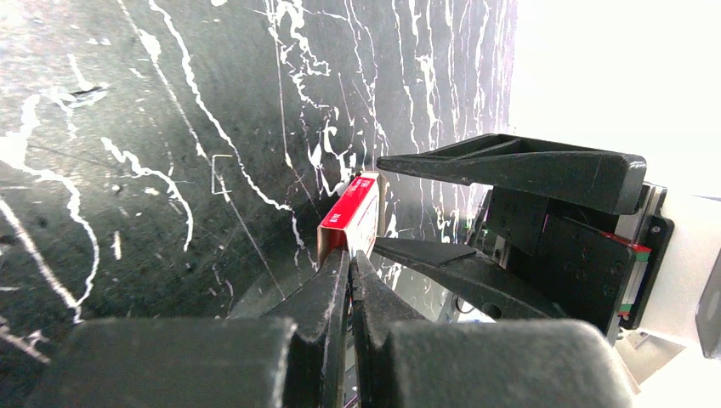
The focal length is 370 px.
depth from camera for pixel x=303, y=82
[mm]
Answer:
147 mm
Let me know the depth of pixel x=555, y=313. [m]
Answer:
0.164 m
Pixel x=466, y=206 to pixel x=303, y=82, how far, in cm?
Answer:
37.9 cm
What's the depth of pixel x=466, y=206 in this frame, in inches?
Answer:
19.0 in
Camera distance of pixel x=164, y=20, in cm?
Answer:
9.4 cm
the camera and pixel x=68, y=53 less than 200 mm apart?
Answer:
yep
